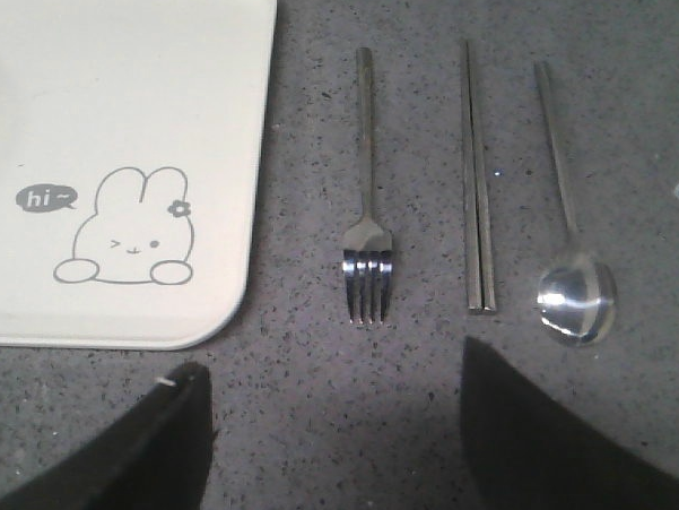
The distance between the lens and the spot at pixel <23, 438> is 23.9 centimetres.
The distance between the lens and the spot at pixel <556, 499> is 7.6 centimetres.
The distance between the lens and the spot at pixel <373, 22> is 36.6 centimetres.
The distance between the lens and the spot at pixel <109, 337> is 25.6 centimetres.
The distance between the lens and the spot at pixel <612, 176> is 30.7 centimetres.
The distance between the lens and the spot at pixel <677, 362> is 25.9 centimetres.
